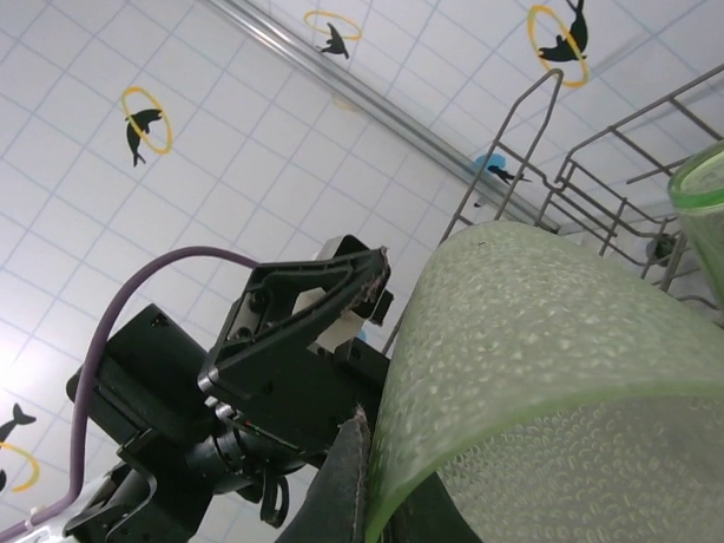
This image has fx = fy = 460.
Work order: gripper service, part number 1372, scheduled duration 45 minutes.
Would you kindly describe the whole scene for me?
A black robotic gripper with a purple cable is at a pale green, bumpy-textured tumbler, seen close up at a tilted angle. Behind it are a metal wire rack and the green rim of another glass-like item at the right edge. The background is white tile decorated with dark sea animals and yellow rings.
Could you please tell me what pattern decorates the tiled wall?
Dark sea animals with yellow rings
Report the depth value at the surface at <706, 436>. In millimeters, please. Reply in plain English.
Roughly 114 mm from the viewpoint.
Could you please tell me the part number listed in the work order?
The part number listed is 1372.
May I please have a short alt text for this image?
A black robot gripper beside a pale green textured cup, with a wire rack and decorated white tiles behind.
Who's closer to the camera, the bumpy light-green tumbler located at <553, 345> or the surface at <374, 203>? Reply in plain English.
It looks like the bumpy light-green tumbler located at <553, 345> is nearer.
